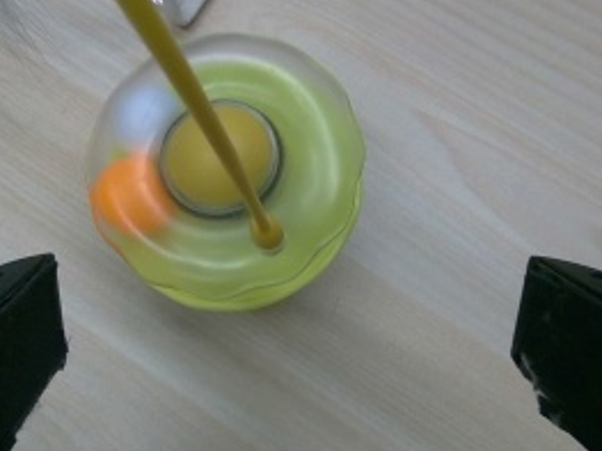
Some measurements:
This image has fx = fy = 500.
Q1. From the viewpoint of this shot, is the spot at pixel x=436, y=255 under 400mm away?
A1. yep

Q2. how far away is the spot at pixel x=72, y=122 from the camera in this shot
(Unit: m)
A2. I'd estimate 0.20m.

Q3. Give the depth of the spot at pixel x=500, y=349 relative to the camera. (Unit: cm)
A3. 20cm or so.

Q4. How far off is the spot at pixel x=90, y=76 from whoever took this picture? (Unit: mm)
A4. 206mm or so.

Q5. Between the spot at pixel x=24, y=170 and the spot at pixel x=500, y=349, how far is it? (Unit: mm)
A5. 204mm or so.

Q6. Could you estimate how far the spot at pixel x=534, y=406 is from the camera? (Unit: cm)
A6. 20cm, roughly.

